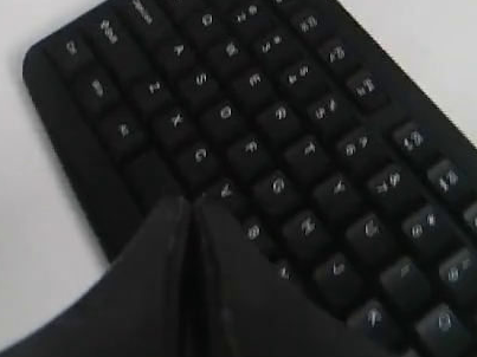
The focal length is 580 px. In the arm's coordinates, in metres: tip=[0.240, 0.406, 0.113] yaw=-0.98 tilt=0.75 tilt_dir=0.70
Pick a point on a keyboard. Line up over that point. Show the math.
Keyboard: pixel (224, 82)
Going straight down, the gripper lands at: (210, 306)
Error right in the image ≈ 0.007 m
Error up in the image ≈ 0.092 m
Image right, in the arm's axes = (cos(yaw), sin(yaw)) = (cos(-0.98), sin(-0.98)) = (0.557, -0.830)
Image up, in the arm's axes = (-sin(yaw), cos(yaw)) = (0.830, 0.557)
Move = error right * image right + error up * image up = 0.007 * (0.557, -0.830) + 0.092 * (0.830, 0.557) = (0.080, 0.045) m
Goal = tip + move = (0.240, 0.406) + (0.080, 0.045) = (0.320, 0.451) m
Length of the move = sqrt(0.080^2 + 0.045^2) = 0.092 m
Already lined up (within 0.02 m)? 0.092 >= 0.02, so no
